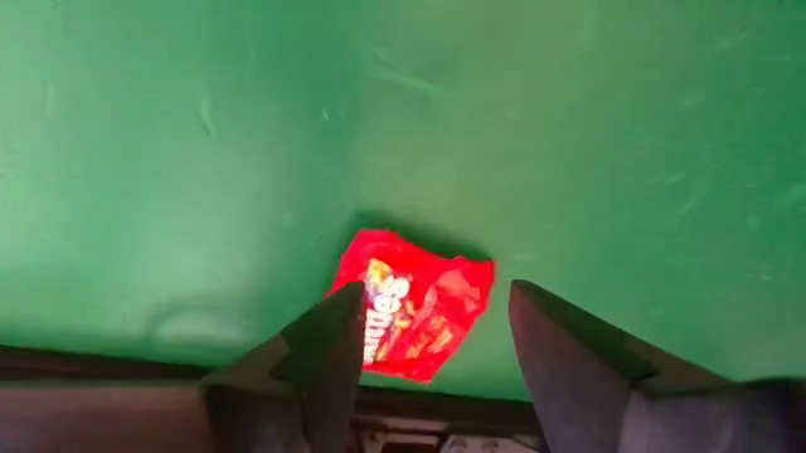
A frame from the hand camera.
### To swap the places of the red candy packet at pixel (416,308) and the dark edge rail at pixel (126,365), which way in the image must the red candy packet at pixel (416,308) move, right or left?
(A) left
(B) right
(A) left

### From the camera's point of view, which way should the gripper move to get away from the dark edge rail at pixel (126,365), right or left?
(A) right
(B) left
(A) right

